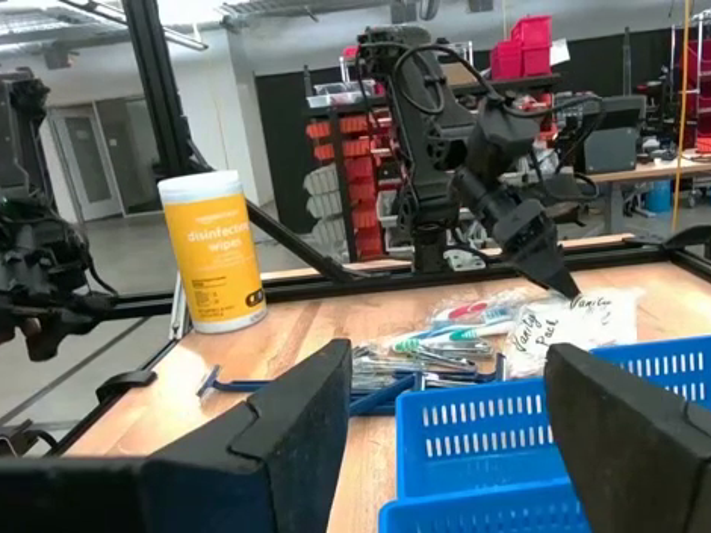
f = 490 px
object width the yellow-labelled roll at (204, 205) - 100 mm
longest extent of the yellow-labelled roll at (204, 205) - 211 mm
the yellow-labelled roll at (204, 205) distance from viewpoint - 627 mm
